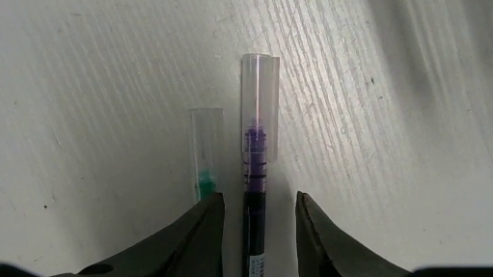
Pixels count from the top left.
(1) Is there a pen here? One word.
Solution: Yes
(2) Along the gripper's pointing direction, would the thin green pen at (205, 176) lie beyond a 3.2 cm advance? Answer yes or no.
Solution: No
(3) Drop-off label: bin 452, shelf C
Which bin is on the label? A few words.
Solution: Bin 452
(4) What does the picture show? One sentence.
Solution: Two thin pens with clear ends lie on a pale surface near a pair of black gripper fingers.
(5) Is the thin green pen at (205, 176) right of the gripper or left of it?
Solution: Left
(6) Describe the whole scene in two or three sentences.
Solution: A pale, grainy surface holds two slim pens with clear ends, one with purple and black parts and one with a green part. Two dark gripper fingers reach in from the bottom edge, on either side of the purple and black pen. A soft shadow falls across the upper right.
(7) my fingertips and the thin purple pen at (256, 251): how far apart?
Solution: Around 2.6 cm
